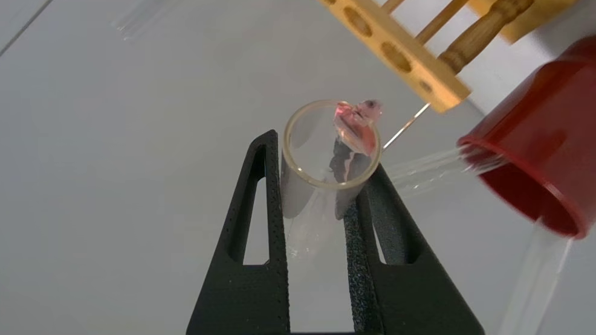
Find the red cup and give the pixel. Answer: (565, 131)
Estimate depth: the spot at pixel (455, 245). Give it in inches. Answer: 16.8
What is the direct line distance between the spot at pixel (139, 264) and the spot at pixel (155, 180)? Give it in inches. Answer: 3.8
